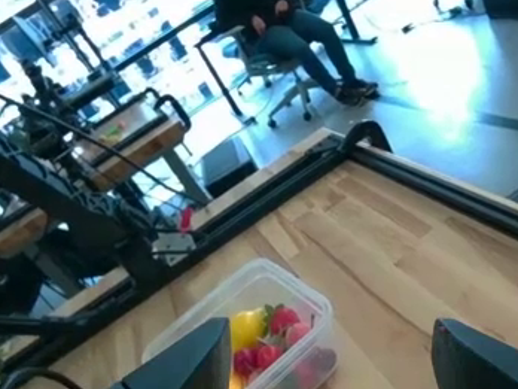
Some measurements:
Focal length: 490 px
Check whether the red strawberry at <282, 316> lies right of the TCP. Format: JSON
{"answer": false}
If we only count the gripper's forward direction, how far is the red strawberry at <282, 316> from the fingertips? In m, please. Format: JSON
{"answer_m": 0.346}
